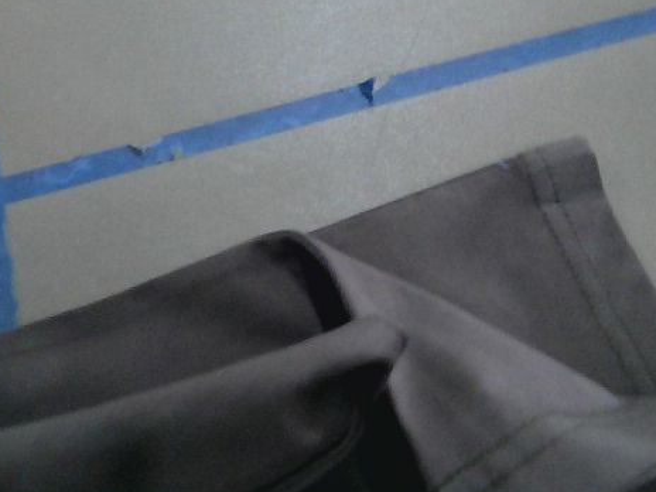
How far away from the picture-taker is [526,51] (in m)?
0.234

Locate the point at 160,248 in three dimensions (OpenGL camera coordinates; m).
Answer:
(-0.051, -0.001, -0.199)

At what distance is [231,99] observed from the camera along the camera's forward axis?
0.222 meters

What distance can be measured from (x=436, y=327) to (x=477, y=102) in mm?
84

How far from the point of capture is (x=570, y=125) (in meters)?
0.223

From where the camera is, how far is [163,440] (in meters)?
0.164

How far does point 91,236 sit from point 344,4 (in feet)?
0.400

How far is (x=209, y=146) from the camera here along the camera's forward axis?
21.5 centimetres

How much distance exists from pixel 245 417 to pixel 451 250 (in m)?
0.081

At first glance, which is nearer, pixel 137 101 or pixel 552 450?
pixel 552 450

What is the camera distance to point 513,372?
17.8 cm

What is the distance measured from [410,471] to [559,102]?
0.134 meters

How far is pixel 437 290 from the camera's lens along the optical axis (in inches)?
7.70

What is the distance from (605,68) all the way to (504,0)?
0.044 metres

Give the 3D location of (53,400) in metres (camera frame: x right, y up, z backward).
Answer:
(-0.077, -0.043, -0.178)

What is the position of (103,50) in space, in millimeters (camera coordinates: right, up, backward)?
(-78, 68, -229)

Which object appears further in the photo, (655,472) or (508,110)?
(508,110)

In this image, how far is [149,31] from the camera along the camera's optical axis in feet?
0.764

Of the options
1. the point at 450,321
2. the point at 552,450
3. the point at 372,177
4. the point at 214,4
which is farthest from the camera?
the point at 214,4

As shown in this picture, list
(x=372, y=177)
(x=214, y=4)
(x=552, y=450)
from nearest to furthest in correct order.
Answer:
(x=552, y=450) → (x=372, y=177) → (x=214, y=4)

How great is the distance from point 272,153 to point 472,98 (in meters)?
0.071

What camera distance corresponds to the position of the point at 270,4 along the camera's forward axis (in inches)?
9.43

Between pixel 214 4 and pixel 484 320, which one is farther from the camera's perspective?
pixel 214 4
